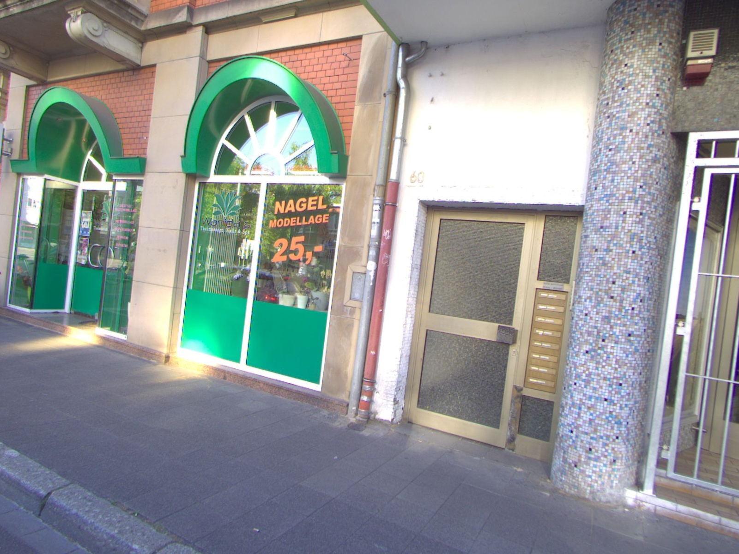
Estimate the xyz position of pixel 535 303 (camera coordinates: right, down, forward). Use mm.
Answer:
(1536, 238, 4245)

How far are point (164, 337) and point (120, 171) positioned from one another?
7.88 ft

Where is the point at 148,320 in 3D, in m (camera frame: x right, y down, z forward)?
(-2.96, 0.56, 6.04)

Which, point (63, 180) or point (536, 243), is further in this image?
point (63, 180)

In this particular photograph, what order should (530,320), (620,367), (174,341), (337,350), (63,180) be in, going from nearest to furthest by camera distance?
1. (620,367)
2. (530,320)
3. (337,350)
4. (174,341)
5. (63,180)

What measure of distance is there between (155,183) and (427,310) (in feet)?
13.4

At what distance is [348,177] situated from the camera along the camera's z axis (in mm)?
4878

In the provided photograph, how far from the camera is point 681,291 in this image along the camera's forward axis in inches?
130

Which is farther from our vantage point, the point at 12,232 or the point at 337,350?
the point at 12,232

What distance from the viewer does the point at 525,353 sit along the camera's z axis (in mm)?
4267

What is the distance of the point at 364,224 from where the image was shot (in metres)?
4.75

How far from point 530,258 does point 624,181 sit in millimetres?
1082

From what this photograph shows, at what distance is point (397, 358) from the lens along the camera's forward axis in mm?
4562

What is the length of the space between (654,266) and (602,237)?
415 millimetres

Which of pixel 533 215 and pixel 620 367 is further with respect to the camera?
pixel 533 215

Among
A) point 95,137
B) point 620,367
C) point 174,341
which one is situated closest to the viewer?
point 620,367

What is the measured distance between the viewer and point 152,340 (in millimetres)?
5970

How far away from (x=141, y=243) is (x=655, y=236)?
5.95 meters

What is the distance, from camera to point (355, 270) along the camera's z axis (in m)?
4.75

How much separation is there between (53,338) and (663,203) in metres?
7.69

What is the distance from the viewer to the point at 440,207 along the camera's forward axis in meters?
4.71

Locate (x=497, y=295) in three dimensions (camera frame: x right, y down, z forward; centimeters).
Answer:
(123, 17, 441)

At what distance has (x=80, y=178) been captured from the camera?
806 centimetres
